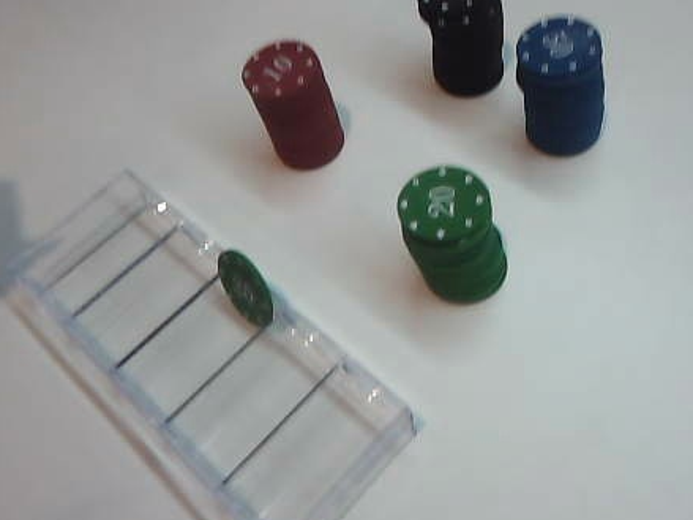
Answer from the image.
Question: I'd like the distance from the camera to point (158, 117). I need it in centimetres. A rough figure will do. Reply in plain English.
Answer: The range from the camera to point (158, 117) is 44 cm.

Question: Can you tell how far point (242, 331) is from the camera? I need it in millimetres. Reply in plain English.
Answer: The distance between the lens and point (242, 331) is 346 mm.

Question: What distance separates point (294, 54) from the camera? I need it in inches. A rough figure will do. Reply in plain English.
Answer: The depth of point (294, 54) is 14 in.

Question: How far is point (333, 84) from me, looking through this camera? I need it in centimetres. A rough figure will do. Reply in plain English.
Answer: In camera coordinates, point (333, 84) has a depth of 42 cm.

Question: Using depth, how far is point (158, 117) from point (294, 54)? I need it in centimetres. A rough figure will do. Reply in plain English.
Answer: The distance from point (158, 117) to point (294, 54) is 12 cm.

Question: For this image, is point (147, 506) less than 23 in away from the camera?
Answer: yep

